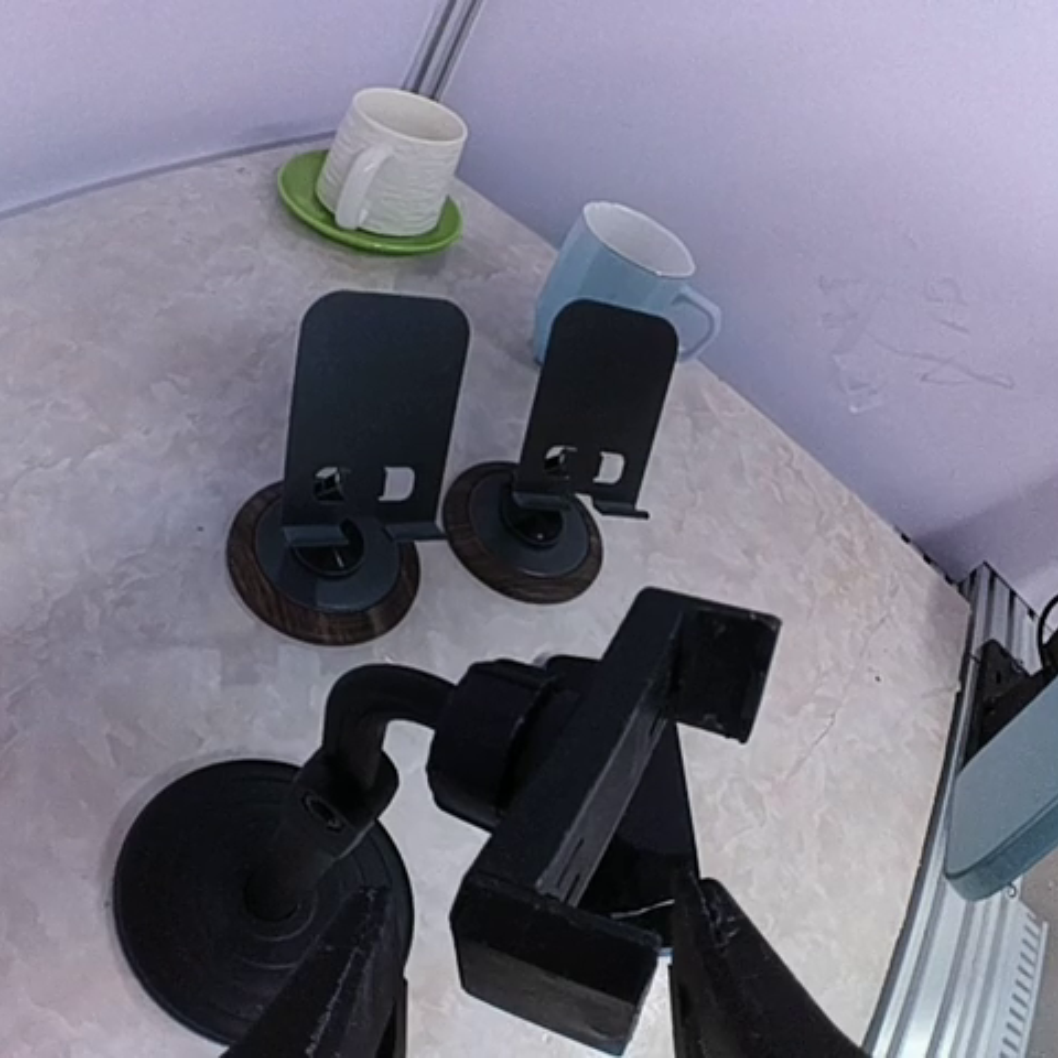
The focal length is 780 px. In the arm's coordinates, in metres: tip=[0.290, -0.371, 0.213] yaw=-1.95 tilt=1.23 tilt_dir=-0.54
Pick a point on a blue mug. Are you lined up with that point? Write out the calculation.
Blue mug: pixel (620, 258)
Where the gripper would land if lowered vertically: (536, 915)
Gap right in the picture ≈ 0.103 m
Gap up in the picture ≈ 0.397 m
Picture right, in the arm's axes = (cos(yaw), sin(yaw)) = (cos(-1.95), sin(-1.95)) = (-0.370, -0.929)
Picture up, in the arm's axes = (-sin(yaw), cos(yaw)) = (0.929, -0.370)
Move = gap right × picture right + gap up × picture up = 0.103 × (-0.370, -0.929) + 0.397 × (0.929, -0.370) = (0.331, -0.243) m
Goal = tip + move = (0.290, -0.371) + (0.331, -0.243) = (0.621, -0.614) m
Length of the move = √(0.331² + (-0.243)²) = 0.411 m
Lined up (within 0.02 m)? 0.411 ≥ 0.02, so no
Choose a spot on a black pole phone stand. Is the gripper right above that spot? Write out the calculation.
Black pole phone stand: pixel (521, 530)
Where the gripper would land if lowered vertically: (536, 915)
Gap right in the picture ≈ 0.081 m
Gap up in the picture ≈ 0.255 m
Picture right, in the arm's axes = (cos(yaw), sin(yaw)) = (cos(-1.95), sin(-1.95)) = (-0.370, -0.929)
Picture up, in the arm's axes = (-sin(yaw), cos(yaw)) = (0.929, -0.370)
Move = gap right × picture right + gap up × picture up = 0.081 × (-0.370, -0.929) + 0.255 × (0.929, -0.370) = (0.207, -0.170) m
Goal = tip + move = (0.290, -0.371) + (0.207, -0.170) = (0.497, -0.541) m
Length of the move = √(0.207² + (-0.170)²) = 0.268 m
Lined up (within 0.02 m)? 0.268 ≥ 0.02, so no
